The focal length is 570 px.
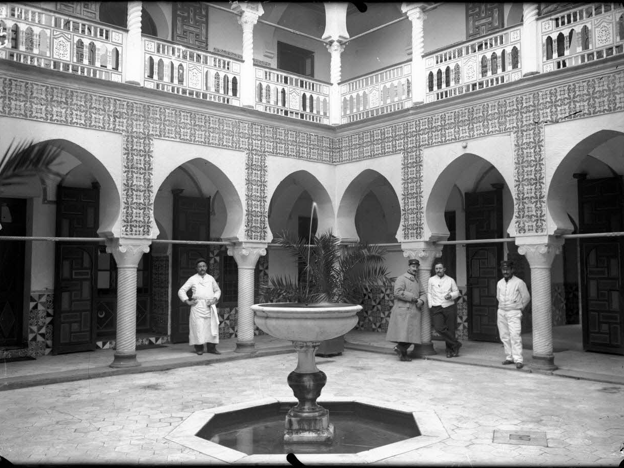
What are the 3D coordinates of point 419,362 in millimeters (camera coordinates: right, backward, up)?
(1805, -9528, -2149)

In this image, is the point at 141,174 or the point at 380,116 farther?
the point at 380,116

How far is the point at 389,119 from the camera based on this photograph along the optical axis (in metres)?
10.7

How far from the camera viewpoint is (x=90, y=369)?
852 cm

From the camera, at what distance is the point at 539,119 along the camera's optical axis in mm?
8572

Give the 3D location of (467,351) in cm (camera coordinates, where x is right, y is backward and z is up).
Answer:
(281, -1032, -213)

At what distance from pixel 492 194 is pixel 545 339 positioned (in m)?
4.02

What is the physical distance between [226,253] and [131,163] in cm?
391

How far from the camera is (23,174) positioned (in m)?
3.06

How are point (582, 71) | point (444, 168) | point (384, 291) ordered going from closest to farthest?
point (582, 71) → point (444, 168) → point (384, 291)

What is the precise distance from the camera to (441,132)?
9834 mm

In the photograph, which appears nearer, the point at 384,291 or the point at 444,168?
the point at 444,168

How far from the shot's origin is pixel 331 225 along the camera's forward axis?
1145 cm

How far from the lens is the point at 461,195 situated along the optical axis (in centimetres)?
1235

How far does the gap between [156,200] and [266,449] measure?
7593mm

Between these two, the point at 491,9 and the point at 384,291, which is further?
the point at 384,291

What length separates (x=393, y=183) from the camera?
1057 centimetres

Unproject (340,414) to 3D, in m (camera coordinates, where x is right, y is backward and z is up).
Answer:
(0.31, -6.19, -1.96)

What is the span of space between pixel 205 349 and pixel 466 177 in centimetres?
642

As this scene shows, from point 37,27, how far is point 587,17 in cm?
771

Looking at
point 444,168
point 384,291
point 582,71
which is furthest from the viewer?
point 384,291

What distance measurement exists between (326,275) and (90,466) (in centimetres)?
596

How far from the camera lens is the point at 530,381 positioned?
777cm
